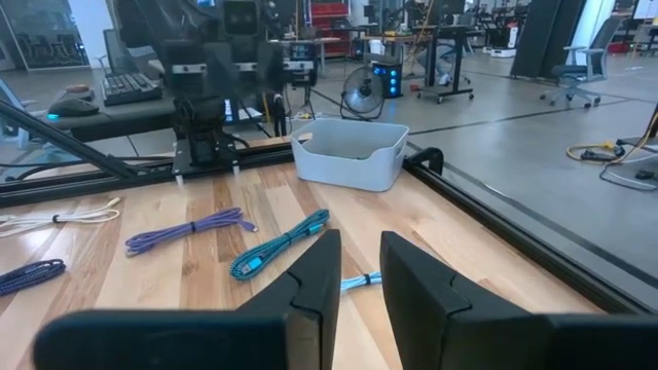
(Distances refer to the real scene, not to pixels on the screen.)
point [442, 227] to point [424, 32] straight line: 4.87 m.
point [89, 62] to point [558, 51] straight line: 6.60 m.
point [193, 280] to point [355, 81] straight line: 4.21 m.
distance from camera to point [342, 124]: 0.69 m.
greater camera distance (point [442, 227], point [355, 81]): Point [355, 81].
